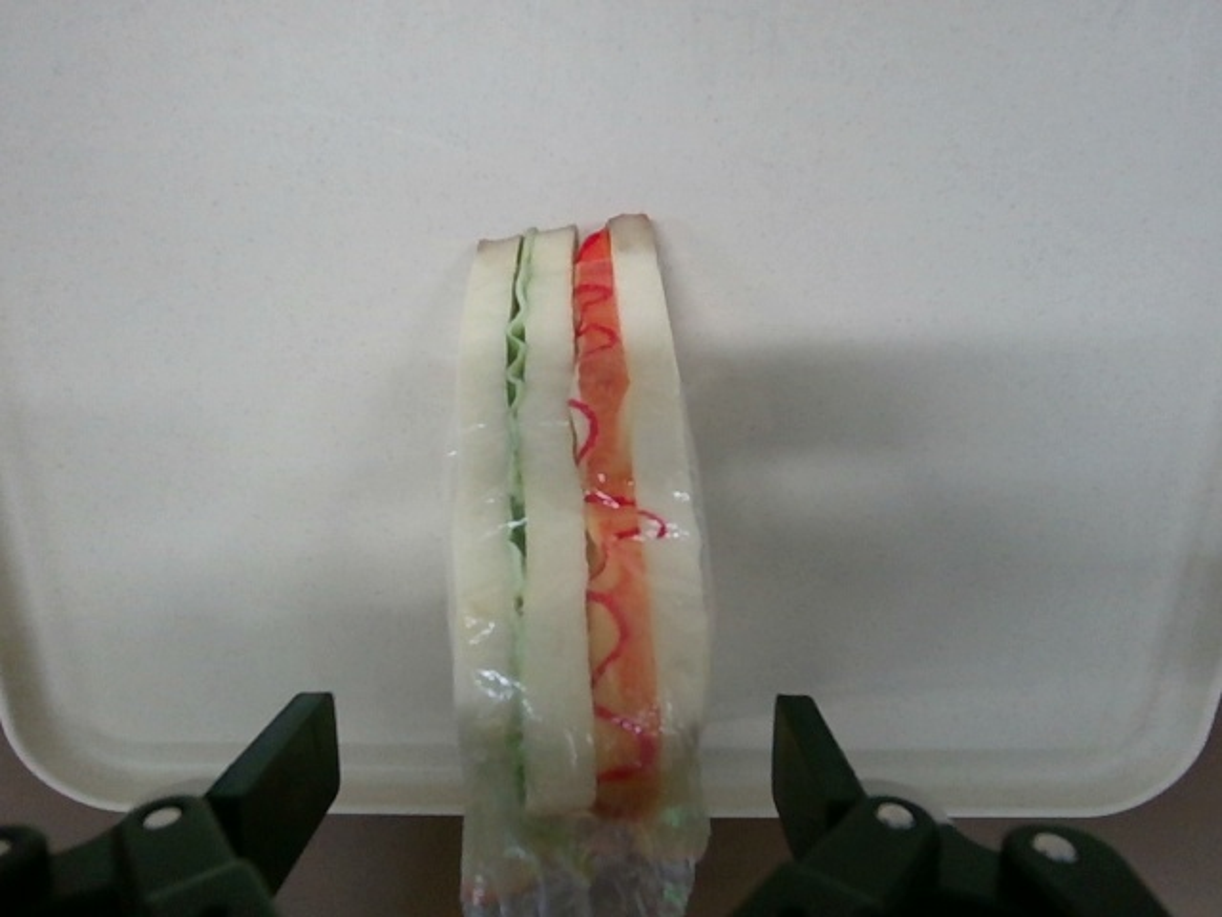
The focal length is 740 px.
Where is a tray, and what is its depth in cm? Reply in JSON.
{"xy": [955, 285], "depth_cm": 20.1}
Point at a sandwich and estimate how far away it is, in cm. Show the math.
Location: (575, 554)
Opposite edges: (451, 566), (707, 566)
Size in pixels = 707 − 451 = 256 px
Actual size ≈ 4.9 cm
Distance = focal length × actual size / size in pixels = 740 × 4.9 / 256 = 14.2 cm
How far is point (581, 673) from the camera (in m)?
0.134
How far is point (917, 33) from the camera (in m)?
0.183
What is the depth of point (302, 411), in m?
0.211
